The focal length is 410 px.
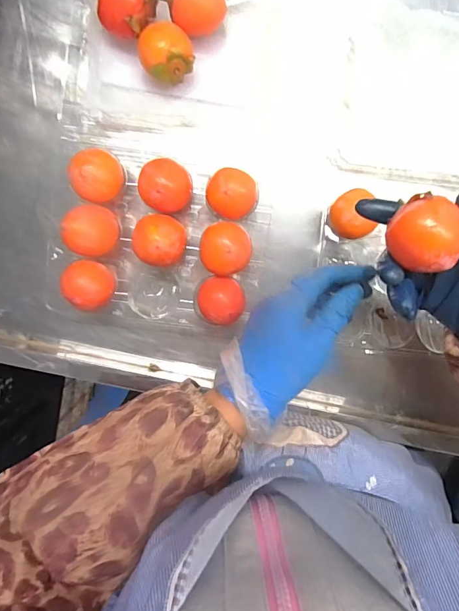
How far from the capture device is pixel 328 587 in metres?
0.19

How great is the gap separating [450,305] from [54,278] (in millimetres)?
333

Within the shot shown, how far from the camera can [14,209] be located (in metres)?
0.41

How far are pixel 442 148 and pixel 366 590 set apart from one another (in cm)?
37.1

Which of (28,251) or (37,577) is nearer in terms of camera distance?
(37,577)

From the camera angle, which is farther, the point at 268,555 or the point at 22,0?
the point at 22,0

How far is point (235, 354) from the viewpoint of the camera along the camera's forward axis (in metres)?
0.29

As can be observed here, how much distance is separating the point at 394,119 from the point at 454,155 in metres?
0.07

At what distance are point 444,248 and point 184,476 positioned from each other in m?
0.20

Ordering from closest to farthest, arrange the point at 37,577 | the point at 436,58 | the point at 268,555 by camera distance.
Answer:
the point at 268,555, the point at 37,577, the point at 436,58

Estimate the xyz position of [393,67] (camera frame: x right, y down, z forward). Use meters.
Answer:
(0.153, -0.223, 0.368)

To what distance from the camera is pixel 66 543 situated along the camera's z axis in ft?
0.80

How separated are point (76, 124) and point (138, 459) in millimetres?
292

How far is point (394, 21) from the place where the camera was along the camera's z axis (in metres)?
0.36

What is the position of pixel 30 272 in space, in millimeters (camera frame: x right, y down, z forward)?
(-197, -34, 424)

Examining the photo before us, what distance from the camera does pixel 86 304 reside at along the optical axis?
0.37 meters

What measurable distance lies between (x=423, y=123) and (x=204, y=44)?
0.715ft

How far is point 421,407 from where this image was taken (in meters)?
0.49

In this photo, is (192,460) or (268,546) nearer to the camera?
(268,546)

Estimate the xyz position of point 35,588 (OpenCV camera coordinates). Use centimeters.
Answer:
(-10.5, 15.3, 23.9)

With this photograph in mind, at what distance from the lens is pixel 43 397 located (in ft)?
2.07

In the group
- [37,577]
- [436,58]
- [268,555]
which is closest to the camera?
[268,555]

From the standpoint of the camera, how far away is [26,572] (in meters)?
0.24
